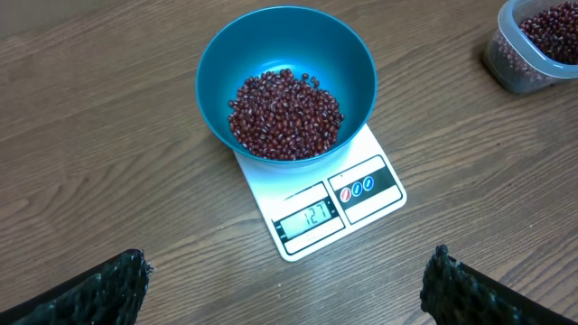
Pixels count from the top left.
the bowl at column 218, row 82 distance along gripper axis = 23.9 centimeters
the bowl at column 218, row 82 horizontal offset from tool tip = Left: 7.5 centimeters
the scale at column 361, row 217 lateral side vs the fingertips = Right
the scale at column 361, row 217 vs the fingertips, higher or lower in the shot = Higher
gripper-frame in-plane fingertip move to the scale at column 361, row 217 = Right: 7.8 centimeters, then down: 12.0 centimeters
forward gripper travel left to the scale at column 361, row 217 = 18.8 centimeters
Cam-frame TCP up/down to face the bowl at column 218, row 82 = Up
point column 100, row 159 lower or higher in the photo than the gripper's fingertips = Higher
